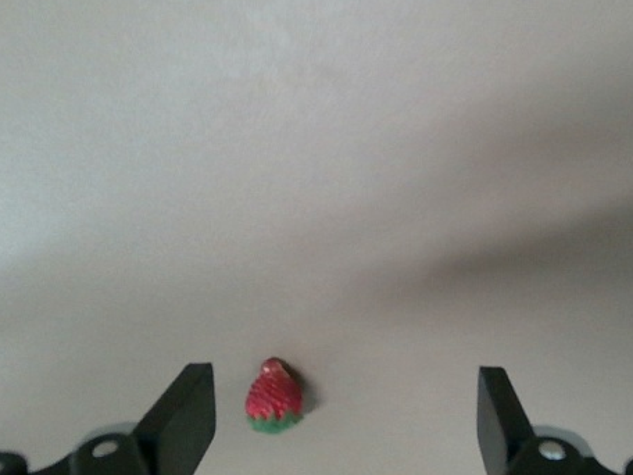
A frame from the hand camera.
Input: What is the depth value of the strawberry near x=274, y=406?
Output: approx. 0.292 m
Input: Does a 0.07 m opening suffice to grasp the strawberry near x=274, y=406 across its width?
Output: yes
